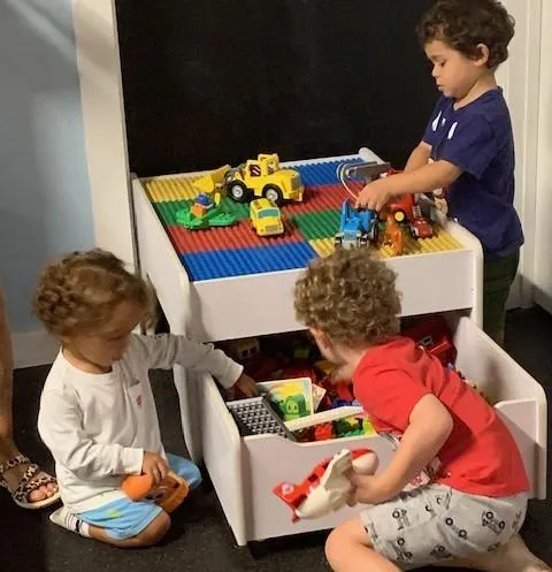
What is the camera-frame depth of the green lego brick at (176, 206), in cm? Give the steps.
Edge pixels: (157, 212), (248, 209)
Real size parallel to the image plane ≈ 16.4 cm
Apparent size = sqrt((248 - 157)^2 + (212 - 209)^2) = 91 px
Focal length ≈ 1110 px
Distance from the camera = focal length * real size / apparent size = 1110 * 16.4 / 91 = 200.0 cm
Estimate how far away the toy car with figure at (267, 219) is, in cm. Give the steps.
Edge pixels: (266, 198), (266, 237)
Real size parallel to the image plane ≈ 6.4 cm
Apparent size = 237 - 198 = 39 px
Distance from the camera = focal length * real size / apparent size = 1110 * 6.4 / 39 = 182.2 cm
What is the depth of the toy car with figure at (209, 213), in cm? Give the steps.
Edge pixels: (176, 221), (234, 215)
Real size parallel to the image plane ≈ 10.2 cm
Apparent size = sqrt((234 - 176)^2 + (221 - 215)^2) = 58 px
Distance from the camera = focal length * real size / apparent size = 1110 * 10.2 / 58 = 195.2 cm
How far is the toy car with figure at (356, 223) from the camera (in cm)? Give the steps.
Edge pixels: (348, 199), (347, 247)
Real size parallel to the image plane ≈ 7.7 cm
Apparent size = sqrt((348 - 347)^2 + (247 - 199)^2) = 48 px
Distance from the camera = focal length * real size / apparent size = 1110 * 7.7 / 48 = 178.1 cm
